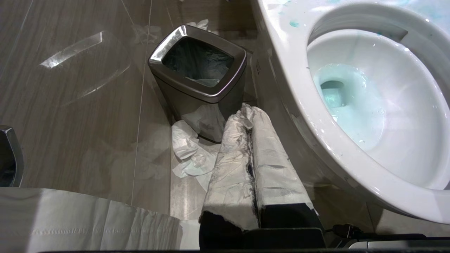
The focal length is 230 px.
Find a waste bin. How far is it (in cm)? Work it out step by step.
Location: (197, 62)
Endpoints: (174, 117), (221, 37)
Size in the image = √((221 − 174)² + (117 − 37)²) = 93 px
Physical size ≈ 29.3 cm
Depth = focal length × physical size ÷ size in the image = 230 × 29.3 ÷ 93 = 72.5 cm
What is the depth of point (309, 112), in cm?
37.4
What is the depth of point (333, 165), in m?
0.345
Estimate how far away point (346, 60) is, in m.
0.583
